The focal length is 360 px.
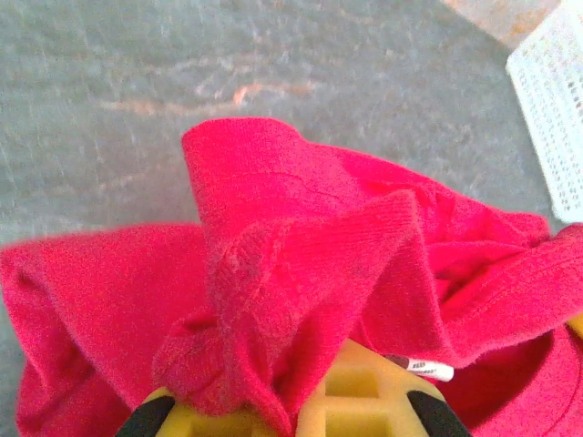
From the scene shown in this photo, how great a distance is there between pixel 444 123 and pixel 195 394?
0.439 metres

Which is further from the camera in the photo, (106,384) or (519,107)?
(519,107)

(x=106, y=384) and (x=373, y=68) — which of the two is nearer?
(x=106, y=384)

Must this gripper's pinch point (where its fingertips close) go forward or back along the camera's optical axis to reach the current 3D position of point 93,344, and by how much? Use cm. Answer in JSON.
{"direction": "forward", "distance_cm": 6.6}

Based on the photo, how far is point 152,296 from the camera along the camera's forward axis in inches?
7.07

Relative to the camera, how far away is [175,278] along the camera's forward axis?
18.8 cm

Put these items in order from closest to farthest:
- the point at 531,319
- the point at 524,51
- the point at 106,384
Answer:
the point at 531,319 < the point at 106,384 < the point at 524,51

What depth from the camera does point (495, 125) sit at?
0.494 metres

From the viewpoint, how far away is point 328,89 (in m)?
0.331

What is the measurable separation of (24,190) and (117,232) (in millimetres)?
50

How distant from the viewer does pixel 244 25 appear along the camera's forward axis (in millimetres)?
298

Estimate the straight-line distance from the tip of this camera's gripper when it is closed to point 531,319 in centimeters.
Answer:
10.6

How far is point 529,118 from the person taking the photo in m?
0.538

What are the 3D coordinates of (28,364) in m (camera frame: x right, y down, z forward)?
(-0.117, 0.066, 0.161)

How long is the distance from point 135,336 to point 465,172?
0.394 metres

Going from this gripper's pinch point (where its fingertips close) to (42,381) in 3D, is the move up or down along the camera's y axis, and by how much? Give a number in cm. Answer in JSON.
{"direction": "down", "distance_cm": 3.6}

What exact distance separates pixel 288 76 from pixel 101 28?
0.145m

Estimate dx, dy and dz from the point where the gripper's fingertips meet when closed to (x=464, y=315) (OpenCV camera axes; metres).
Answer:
(0.067, 0.002, 0.044)

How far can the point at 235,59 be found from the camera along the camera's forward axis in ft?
0.929

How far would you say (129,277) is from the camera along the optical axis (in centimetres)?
18.0

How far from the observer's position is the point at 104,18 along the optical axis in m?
0.234

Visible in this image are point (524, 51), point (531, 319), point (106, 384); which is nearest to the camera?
point (531, 319)

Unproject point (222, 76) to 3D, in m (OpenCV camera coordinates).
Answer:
(-0.049, -0.109, 0.272)

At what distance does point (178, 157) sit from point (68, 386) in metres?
0.140

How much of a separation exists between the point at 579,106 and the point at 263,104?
0.443 m

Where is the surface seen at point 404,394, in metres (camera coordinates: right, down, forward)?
(0.021, 0.031, 0.062)
